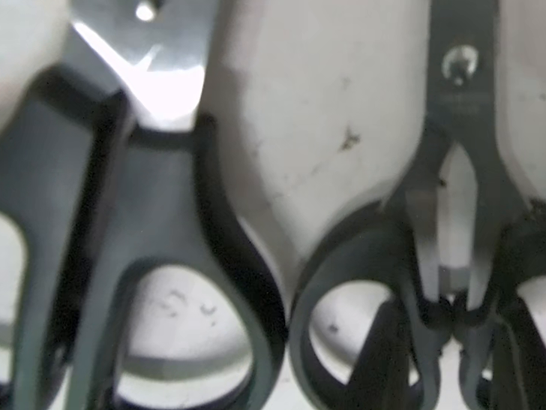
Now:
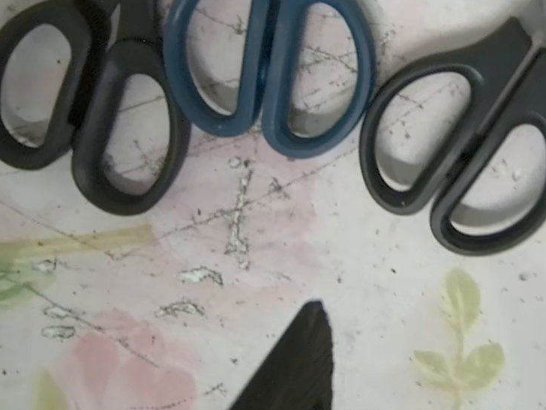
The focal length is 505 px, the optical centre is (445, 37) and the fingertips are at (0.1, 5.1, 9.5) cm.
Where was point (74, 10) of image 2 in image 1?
out of view
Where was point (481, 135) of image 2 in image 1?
[70, 307]
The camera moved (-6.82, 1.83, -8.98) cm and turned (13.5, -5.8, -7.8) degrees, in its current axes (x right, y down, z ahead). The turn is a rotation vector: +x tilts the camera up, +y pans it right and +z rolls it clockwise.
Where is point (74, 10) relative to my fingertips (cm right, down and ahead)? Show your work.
Same point in image 1: out of view, so can't triangulate
Estimated depth ≈ 16.6 cm
Right of the camera = (x - centre x) * depth / focal length = (74 - 445) * 16.6 / 505 = -12.2 cm
Down from the camera = (y - centre y) * depth / focal length = (10 - 37) * 16.6 / 505 = -0.9 cm
From the fingertips = (right, down, depth) - fingertips = (-12.2, -0.9, 16.6) - (0.1, 5.1, 9.5) = (-12.3, -6.0, 7.1) cm
Would the fingertips close on that exact spot? no
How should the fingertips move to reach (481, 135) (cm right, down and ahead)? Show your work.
Same point in image 1: (70, 307)
Lens distortion: small
With the camera's turn undone = (70, 307) rotated by (-13.5, 5.8, 7.8) degrees = (52, 396)
Parallax in x = 52 - 481 = -429 px
Pixels from centre = 52 - 445 = -393 px
Depth = (focal length * move right - pixels from centre * move ahead) / parallax = (505 * (-6.82) - (-393) * (-8.98)) / (-429) = (-3444.1 - 3529.14) / (-429) = -6973.24 / (-429) = 16.3 cm
Right of the camera ≈ 1.2 cm
Down from the camera ≈ 2.9 cm
From the fingertips = (right, down, depth) - fingertips = (1.2, 2.9, 16.3) - (0.1, 5.1, 9.5) = (1.1, -2.2, 6.8) cm
Would the fingertips close on that exact spot? no
